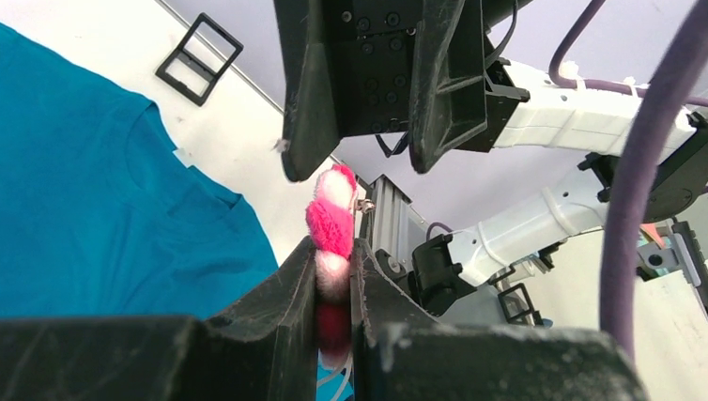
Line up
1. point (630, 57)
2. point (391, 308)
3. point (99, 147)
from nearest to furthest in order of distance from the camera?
1. point (391, 308)
2. point (99, 147)
3. point (630, 57)

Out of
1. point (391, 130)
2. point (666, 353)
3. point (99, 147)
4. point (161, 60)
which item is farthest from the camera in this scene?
point (666, 353)

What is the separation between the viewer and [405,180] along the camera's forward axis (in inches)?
33.42

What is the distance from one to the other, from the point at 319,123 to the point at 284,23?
48 millimetres

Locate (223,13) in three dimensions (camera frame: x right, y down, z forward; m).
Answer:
(-0.218, -0.311, 0.670)

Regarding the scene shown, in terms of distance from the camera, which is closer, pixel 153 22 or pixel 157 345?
pixel 157 345

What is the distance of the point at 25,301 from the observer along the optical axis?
0.968 ft

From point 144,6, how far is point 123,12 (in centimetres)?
4.7

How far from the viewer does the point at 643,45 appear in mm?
631

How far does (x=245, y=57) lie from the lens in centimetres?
71.3

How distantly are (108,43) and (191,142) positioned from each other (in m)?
0.153

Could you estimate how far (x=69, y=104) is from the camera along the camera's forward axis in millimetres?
404

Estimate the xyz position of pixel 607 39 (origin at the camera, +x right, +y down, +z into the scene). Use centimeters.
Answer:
(39.6, -25.1, 62.9)

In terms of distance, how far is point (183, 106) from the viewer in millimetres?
528

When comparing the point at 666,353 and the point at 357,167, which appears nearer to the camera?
the point at 357,167

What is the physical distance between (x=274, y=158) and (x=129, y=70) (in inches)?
8.65

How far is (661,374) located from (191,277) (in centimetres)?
243.2

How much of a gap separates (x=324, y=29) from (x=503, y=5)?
0.418ft

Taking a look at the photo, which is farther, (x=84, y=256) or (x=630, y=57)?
(x=630, y=57)

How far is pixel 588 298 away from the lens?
7.330 feet

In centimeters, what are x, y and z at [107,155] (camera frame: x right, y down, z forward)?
(-24.9, -4.5, 40.5)

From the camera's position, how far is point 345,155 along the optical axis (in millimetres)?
810

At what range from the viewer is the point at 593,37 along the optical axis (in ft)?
2.058
